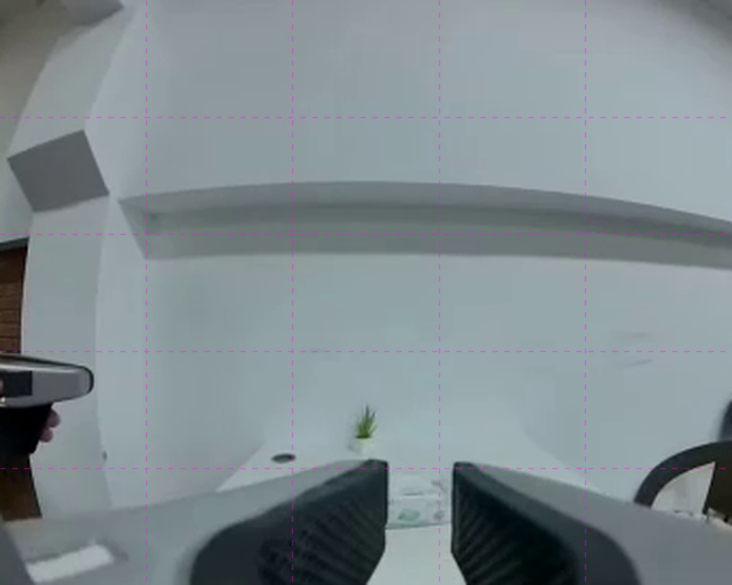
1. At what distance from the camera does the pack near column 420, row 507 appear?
It's about 48.1 centimeters away.
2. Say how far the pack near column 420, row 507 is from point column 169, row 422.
The distance is about 86.9 centimeters.
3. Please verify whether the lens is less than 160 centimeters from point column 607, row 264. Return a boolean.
True
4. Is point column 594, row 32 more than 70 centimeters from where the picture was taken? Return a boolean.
True
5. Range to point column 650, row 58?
About 86.4 centimeters.
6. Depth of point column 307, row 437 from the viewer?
Somewhere near 91.4 centimeters.
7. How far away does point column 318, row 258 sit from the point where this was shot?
It's 98.0 centimeters away.
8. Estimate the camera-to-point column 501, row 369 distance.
Its depth is about 90.4 centimeters.
